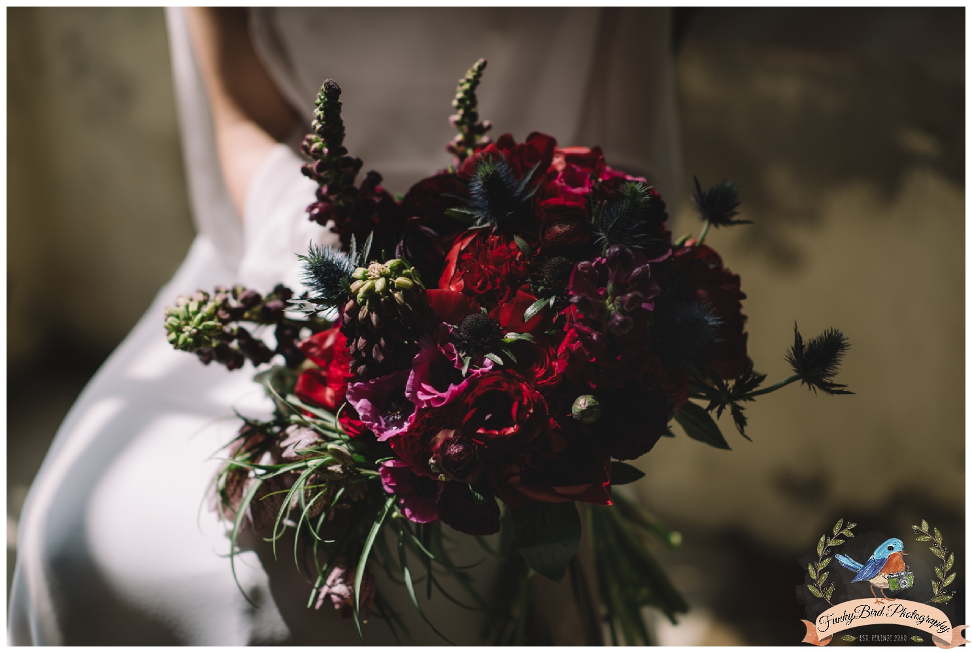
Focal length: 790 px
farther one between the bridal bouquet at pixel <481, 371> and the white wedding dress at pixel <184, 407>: The white wedding dress.
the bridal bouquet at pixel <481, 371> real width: 13.7 inches.
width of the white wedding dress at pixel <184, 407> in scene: 16.6 inches.
